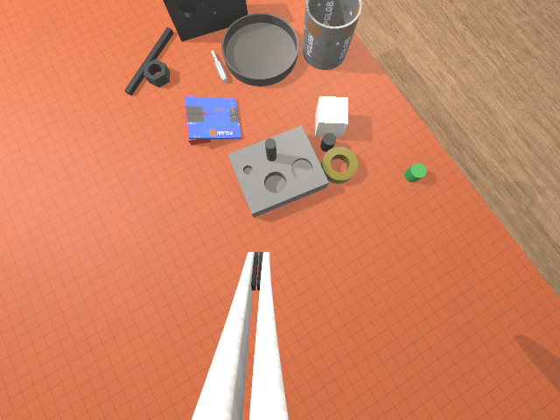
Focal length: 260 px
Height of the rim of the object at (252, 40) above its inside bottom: 17 millimeters
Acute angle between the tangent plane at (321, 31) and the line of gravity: 0 deg
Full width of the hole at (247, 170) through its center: 16 millimeters
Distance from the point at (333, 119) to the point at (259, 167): 143 millimeters
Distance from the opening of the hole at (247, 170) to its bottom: 10 millimeters
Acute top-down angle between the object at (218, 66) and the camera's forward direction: 22 deg
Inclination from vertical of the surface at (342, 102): 90 deg
